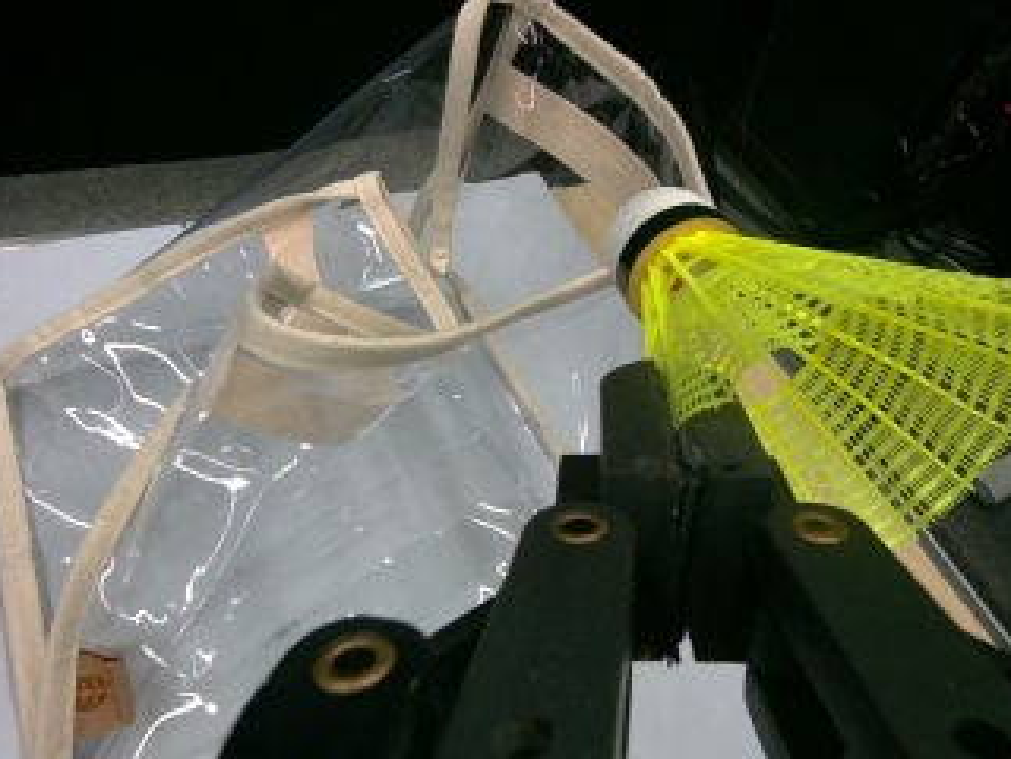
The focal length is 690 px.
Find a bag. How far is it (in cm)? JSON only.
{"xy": [279, 428], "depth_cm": 26.0}
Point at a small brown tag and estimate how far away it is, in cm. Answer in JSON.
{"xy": [102, 694], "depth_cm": 25.0}
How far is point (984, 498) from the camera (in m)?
1.28
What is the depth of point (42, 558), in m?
0.29
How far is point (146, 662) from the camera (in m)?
0.28
